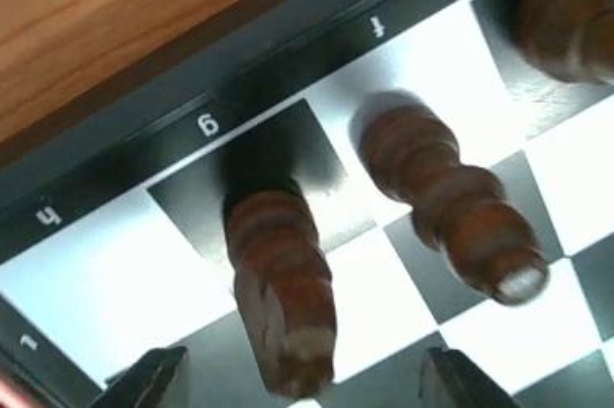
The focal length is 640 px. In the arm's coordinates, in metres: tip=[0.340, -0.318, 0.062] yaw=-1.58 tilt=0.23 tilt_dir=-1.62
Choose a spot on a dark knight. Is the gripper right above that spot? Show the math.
Dark knight: pixel (279, 288)
Spot straight below the gripper: (272, 270)
Offset right in the picture ≈ -0.003 m
Offset up in the picture ≈ 0.017 m, after correcting for the viewing angle (in raw pixels, the point is below the landing spot)
Picture right, in the arm's axes = (cos(yaw), sin(yaw)) = (cos(-1.58), sin(-1.58)) = (-0.009, -1.000)
Picture up, in the arm's axes = (-sin(yaw), cos(yaw)) = (1.000, -0.009)
Move = offset right * picture right + offset up * picture up = -0.003 * (-0.009, -1.000) + 0.017 * (1.000, -0.009) = (0.017, 0.003) m
Goal = tip + move = (0.340, -0.318) + (0.017, 0.003) = (0.357, -0.315) m
Distance to move = sqrt(0.017^2 + 0.003^2) = 0.017 m
Lined up (within 0.02 m)? 0.017 < 0.02, so yes
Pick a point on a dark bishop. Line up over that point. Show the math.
Dark bishop: pixel (451, 208)
Spot straight below the gripper: (272, 270)
Offset right in the picture ≈ 0.021 m
Offset up in the picture ≈ 0.028 m
Picture right, in the arm's axes = (cos(yaw), sin(yaw)) = (cos(-1.58), sin(-1.58)) = (-0.009, -1.000)
Picture up, in the arm's axes = (-sin(yaw), cos(yaw)) = (1.000, -0.009)
Move = offset right * picture right + offset up * picture up = 0.021 * (-0.009, -1.000) + 0.028 * (1.000, -0.009) = (0.028, -0.021) m
Goal = tip + move = (0.340, -0.318) + (0.028, -0.021) = (0.368, -0.339) m
Distance to move = sqrt(0.028^2 + (-0.021)^2) = 0.035 m
Lined up already (within 0.02 m)? 0.035 >= 0.02, so no
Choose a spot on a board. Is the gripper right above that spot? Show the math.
Board: pixel (116, 194)
Spot straight below the gripper: (272, 270)
Offset right in the picture ≈ -0.026 m
Offset up in the picture ≈ 0.020 m
Picture right, in the arm's axes = (cos(yaw), sin(yaw)) = (cos(-1.58), sin(-1.58)) = (-0.009, -1.000)
Picture up, in the arm's axes = (-sin(yaw), cos(yaw)) = (1.000, -0.009)
Move = offset right * picture right + offset up * picture up = -0.026 * (-0.009, -1.000) + 0.020 * (1.000, -0.009) = (0.020, 0.026) m
Goal = tip + move = (0.340, -0.318) + (0.020, 0.026) = (0.360, -0.292) m
Distance to move = sqrt(0.020^2 + 0.026^2) = 0.033 m
Lined up (within 0.02 m)? 0.033 >= 0.02, so no
